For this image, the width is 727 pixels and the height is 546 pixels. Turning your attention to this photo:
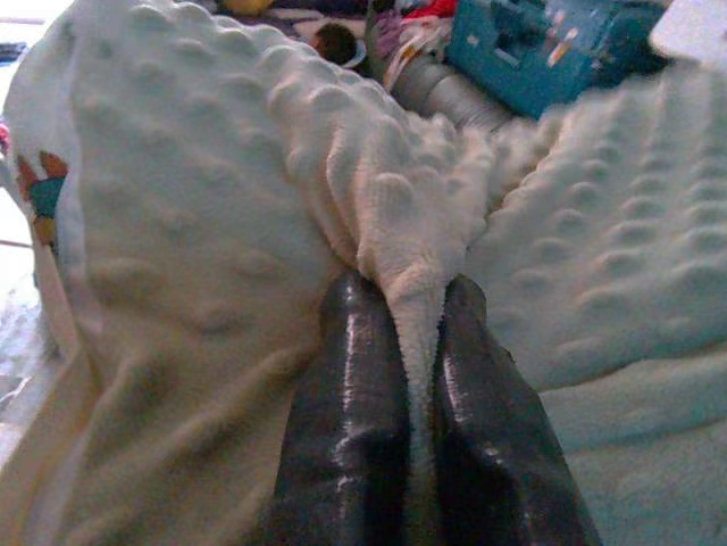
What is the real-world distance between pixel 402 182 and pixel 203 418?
0.059m

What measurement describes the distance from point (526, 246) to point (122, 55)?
11.7cm

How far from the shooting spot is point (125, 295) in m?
0.088

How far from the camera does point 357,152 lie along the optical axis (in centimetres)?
10.7

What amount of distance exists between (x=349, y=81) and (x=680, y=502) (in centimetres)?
12.8

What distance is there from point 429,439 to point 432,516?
0.010m

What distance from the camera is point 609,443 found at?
0.085m

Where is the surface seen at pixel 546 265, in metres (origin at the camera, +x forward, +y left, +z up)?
(0.116, -0.044, 0.002)

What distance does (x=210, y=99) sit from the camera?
120 millimetres

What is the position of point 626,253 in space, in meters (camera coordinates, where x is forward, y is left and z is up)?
(0.116, -0.064, 0.006)

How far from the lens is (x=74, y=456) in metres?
0.072

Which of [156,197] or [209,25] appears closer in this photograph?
[156,197]

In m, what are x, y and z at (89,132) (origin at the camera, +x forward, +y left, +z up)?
(0.107, 0.066, 0.033)

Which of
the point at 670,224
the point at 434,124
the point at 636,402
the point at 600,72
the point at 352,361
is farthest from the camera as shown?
the point at 600,72

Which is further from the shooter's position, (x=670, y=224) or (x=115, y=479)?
(x=670, y=224)

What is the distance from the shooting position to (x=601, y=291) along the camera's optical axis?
106 millimetres

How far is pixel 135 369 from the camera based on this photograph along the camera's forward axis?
79 millimetres

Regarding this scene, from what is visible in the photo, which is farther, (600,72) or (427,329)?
(600,72)

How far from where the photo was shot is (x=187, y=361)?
0.085 metres

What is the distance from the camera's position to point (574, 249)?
0.119 meters

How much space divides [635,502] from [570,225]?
71 millimetres

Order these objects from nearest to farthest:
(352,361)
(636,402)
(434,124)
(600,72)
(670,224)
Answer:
(352,361) → (636,402) → (670,224) → (434,124) → (600,72)
